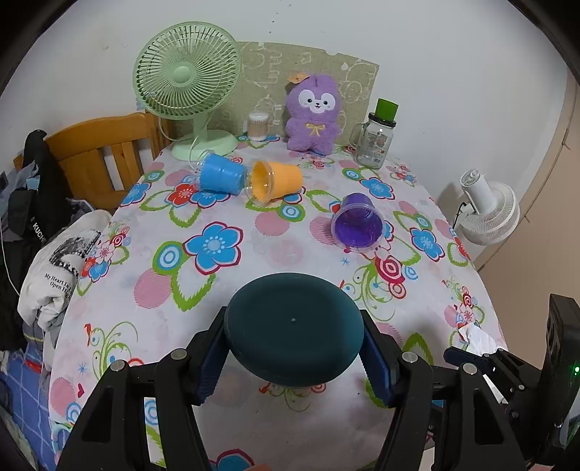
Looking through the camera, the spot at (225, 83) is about 13 inches away.
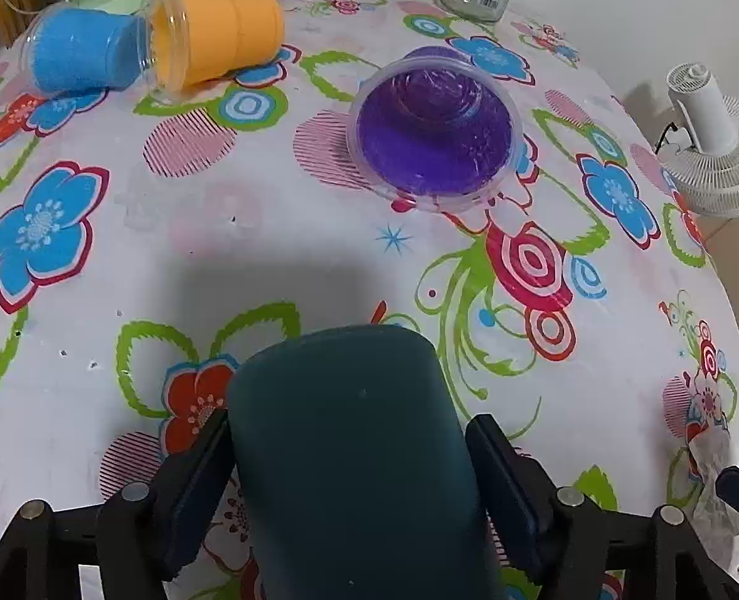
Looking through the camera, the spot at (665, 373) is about 7 inches away.
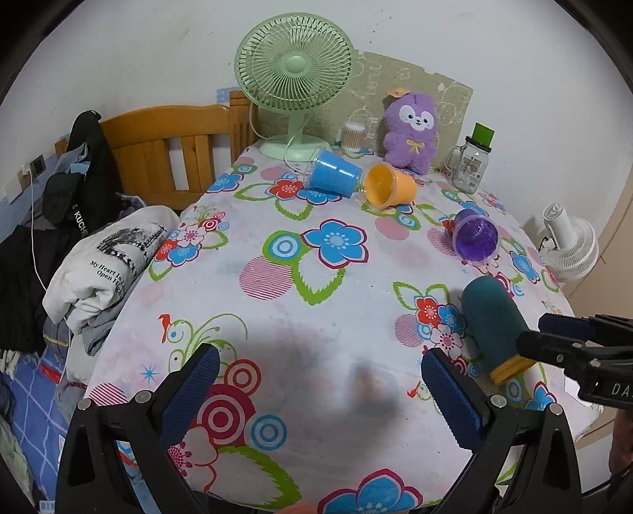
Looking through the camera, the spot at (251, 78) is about 13 inches away.
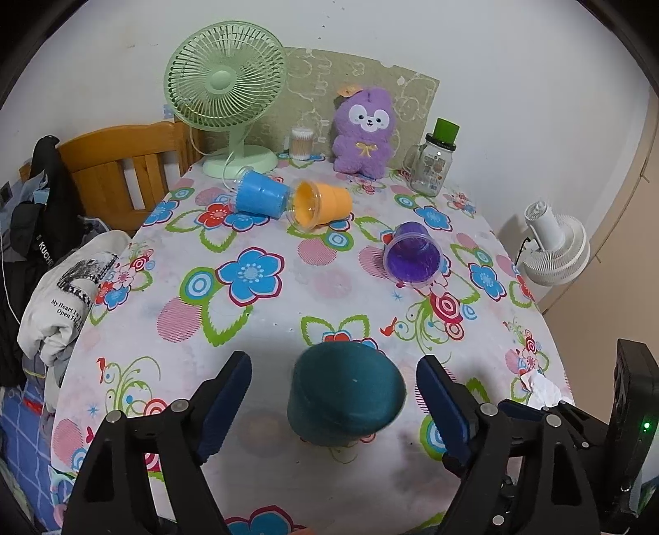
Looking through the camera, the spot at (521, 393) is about 10 inches away.
